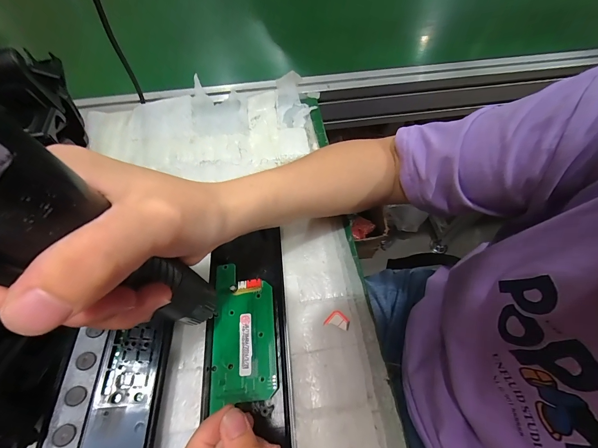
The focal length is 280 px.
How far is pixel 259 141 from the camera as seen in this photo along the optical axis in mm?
370

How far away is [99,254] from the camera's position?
88mm

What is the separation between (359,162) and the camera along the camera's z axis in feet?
0.907

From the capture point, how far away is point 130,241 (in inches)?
3.76

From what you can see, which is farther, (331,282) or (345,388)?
(331,282)

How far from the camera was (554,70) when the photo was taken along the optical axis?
452mm

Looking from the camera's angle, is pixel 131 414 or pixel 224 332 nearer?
pixel 131 414

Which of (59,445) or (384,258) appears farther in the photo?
(384,258)

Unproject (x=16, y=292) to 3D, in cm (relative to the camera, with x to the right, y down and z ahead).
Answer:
(-8.2, 2.0, 8.1)

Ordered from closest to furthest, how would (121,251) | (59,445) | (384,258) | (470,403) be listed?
(121,251), (59,445), (470,403), (384,258)

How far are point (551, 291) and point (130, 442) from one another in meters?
0.309

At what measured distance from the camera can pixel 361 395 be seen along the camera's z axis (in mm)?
230

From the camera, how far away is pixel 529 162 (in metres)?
0.199

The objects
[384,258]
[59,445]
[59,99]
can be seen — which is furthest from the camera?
[384,258]

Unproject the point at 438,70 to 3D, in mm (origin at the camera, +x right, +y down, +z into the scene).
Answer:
(227, -249, 451)

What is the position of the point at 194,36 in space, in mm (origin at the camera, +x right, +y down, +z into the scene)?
(-394, -708, 1051)

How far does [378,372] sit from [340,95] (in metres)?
0.395

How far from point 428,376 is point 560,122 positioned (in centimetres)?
28.8

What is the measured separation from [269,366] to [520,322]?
7.80 inches

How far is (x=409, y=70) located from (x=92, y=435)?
0.577m

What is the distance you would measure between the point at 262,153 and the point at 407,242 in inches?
38.26

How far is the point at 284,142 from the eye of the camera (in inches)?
14.40

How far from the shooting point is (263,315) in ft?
0.820
